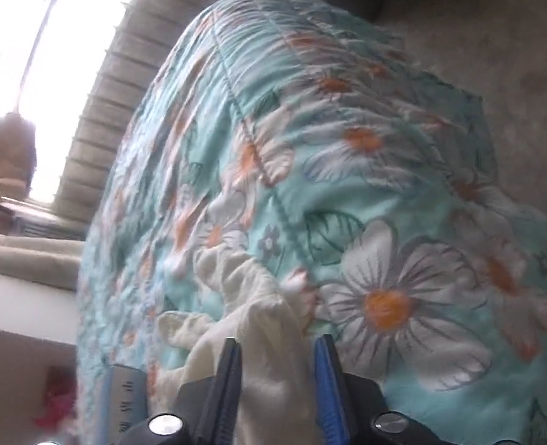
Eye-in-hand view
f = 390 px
Of the two, the glove @ column 274, row 385 and point column 280, row 241, the farther is point column 280, row 241.
Of the pair point column 513, row 2 and point column 207, row 25, the one farther out is point column 513, row 2.
The camera sees point column 138, row 64 at a depth of 215.6 cm.
Point column 18, row 318 is at a depth of 125.5 cm.
The estimated depth of point column 213, row 307 from the camera is 21.5 cm.
In this image, the depth of point column 289, row 208 is roughly 18.3 cm.
